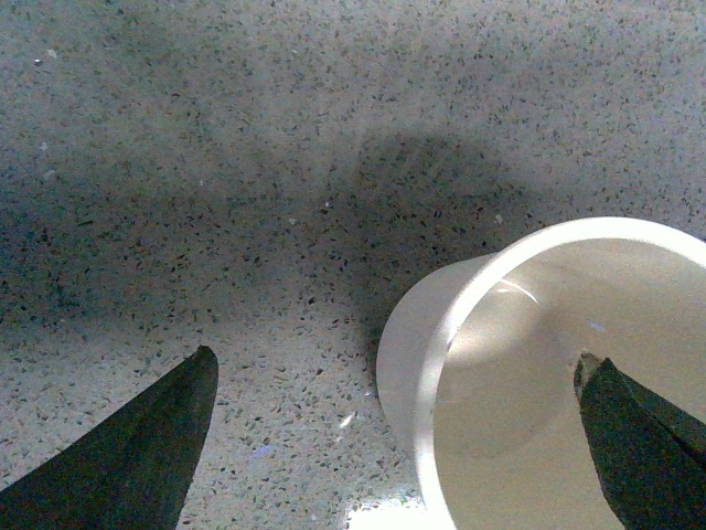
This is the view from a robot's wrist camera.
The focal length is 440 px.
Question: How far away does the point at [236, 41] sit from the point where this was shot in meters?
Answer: 0.177m, roughly.

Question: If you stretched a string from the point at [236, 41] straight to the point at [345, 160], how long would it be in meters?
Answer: Close to 0.066m.

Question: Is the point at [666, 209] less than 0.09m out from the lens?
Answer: No

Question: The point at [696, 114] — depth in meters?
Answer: 0.198m or so.

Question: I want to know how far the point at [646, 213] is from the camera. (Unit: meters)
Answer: Around 0.190m.

